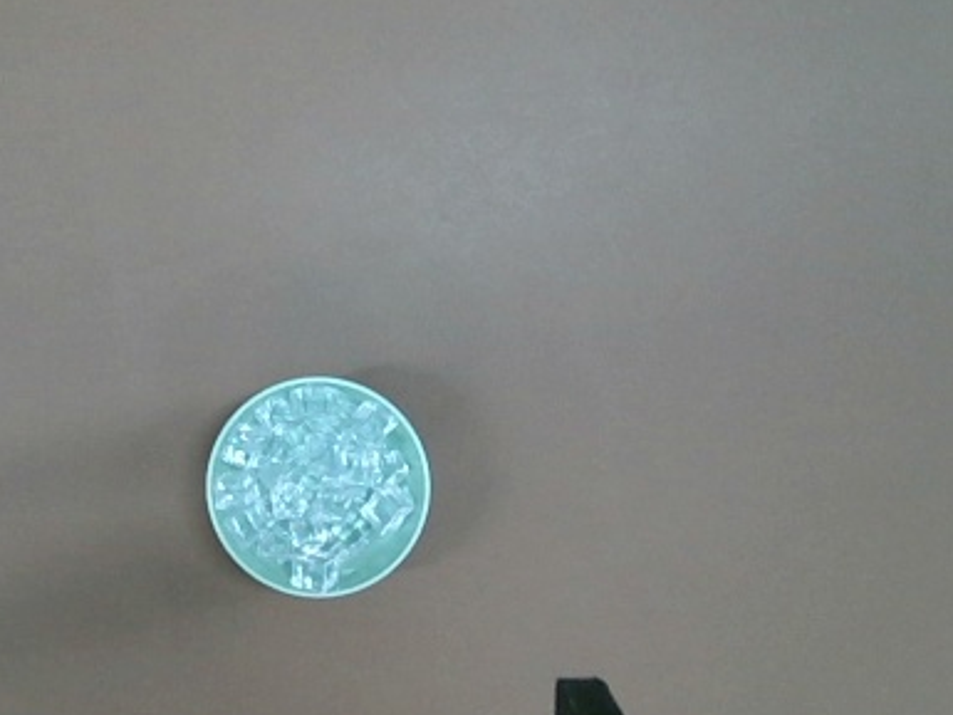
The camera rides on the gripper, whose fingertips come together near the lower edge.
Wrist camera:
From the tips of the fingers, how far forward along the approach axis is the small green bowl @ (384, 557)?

40.4 cm.

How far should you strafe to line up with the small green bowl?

Right: 4.3 cm.

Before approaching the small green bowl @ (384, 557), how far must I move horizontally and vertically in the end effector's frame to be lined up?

Right: 4.3 cm / down: 11.3 cm.

